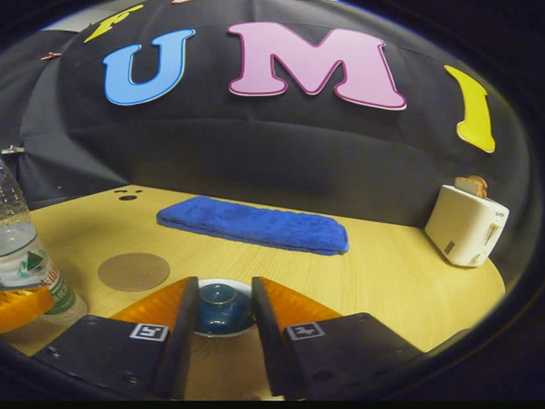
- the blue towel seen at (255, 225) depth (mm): 372
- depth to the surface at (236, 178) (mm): 493
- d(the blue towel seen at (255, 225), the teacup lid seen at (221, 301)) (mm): 260
